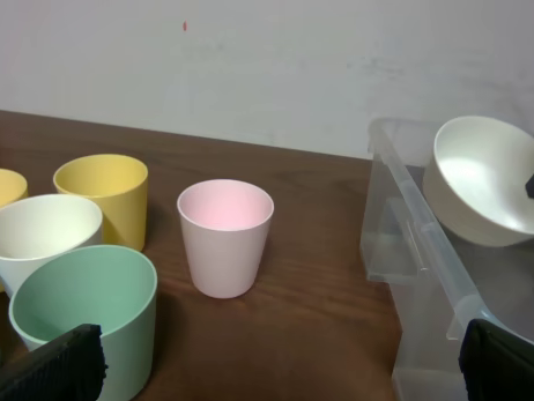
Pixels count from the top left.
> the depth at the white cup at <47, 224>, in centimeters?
29.1 centimeters
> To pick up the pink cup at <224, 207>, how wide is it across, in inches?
2.6 inches
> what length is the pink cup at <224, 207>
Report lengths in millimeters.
101 millimeters
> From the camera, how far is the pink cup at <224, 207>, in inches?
13.5 inches
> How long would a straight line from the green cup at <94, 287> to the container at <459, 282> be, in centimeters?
22.4 centimeters
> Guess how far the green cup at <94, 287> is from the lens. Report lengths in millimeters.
254 millimeters
